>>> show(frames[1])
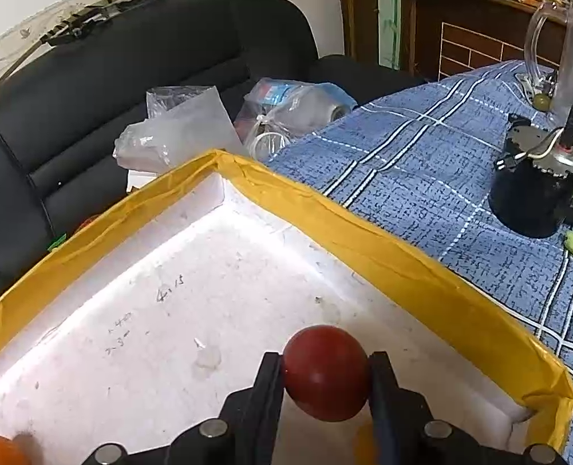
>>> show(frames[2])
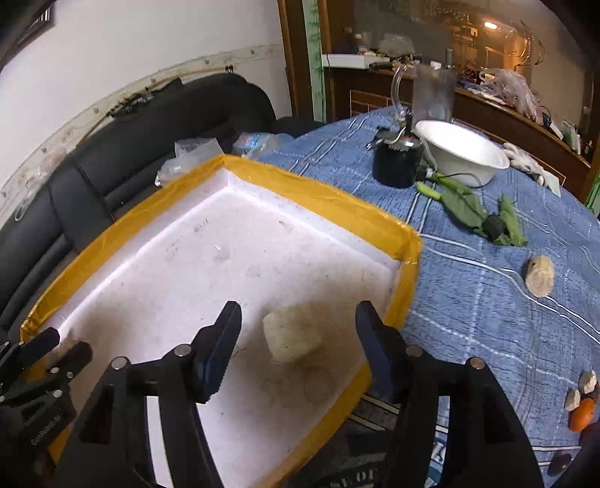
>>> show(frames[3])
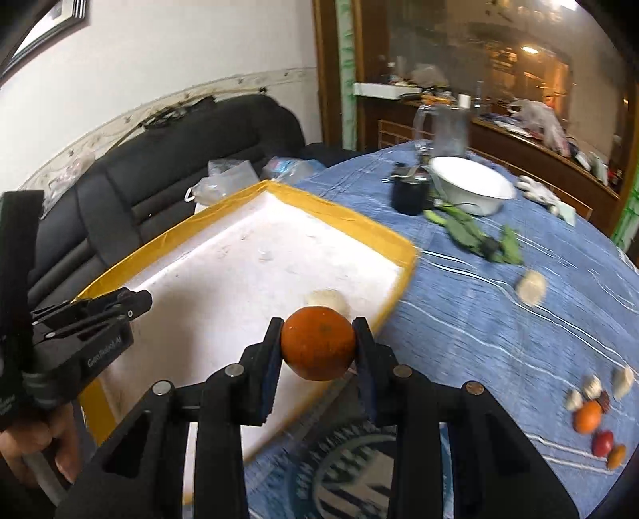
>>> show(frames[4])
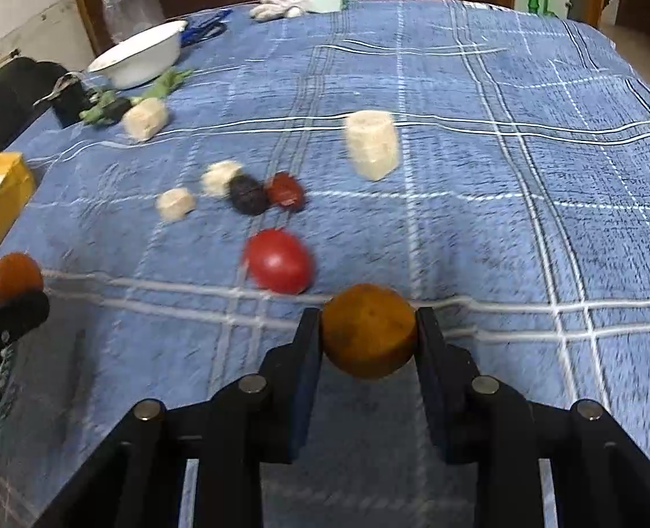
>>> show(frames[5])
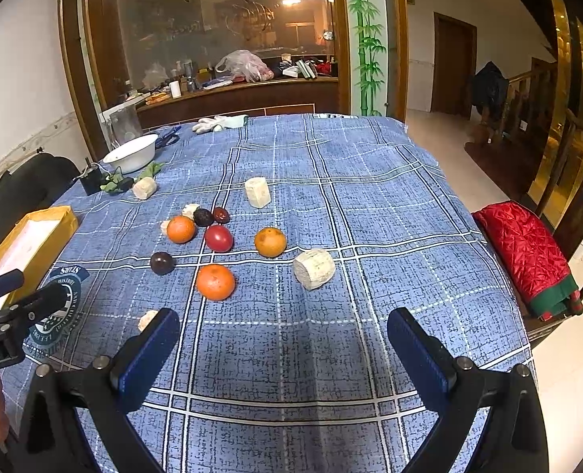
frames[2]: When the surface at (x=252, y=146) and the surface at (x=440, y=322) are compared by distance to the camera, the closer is the surface at (x=440, y=322).
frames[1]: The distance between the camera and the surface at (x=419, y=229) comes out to 18.8 centimetres.
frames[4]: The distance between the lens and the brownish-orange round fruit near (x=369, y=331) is 10.2 centimetres.
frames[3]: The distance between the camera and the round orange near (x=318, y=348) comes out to 9.3 centimetres.
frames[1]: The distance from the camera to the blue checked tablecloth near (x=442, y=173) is 21.9 centimetres.
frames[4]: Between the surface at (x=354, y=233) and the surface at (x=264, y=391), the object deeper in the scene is the surface at (x=354, y=233).
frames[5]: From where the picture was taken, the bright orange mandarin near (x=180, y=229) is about 24.8 centimetres away.
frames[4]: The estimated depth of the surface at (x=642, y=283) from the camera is 11.9 centimetres.
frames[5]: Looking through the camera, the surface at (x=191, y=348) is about 16.5 centimetres away.
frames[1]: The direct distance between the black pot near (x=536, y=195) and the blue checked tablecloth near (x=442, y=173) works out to 7.4 centimetres.
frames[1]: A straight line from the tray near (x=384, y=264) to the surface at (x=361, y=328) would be 3.1 centimetres long.
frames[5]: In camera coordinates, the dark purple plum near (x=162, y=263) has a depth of 21.9 centimetres.
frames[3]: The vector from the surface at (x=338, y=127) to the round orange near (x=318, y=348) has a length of 131.7 centimetres.
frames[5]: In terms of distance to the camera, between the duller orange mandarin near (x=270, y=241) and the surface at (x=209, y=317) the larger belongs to the duller orange mandarin near (x=270, y=241).
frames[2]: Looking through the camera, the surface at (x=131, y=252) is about 17.7 centimetres away.
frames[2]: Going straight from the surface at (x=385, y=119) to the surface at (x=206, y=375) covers 45.5 centimetres.
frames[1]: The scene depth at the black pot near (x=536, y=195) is 15.4 centimetres.
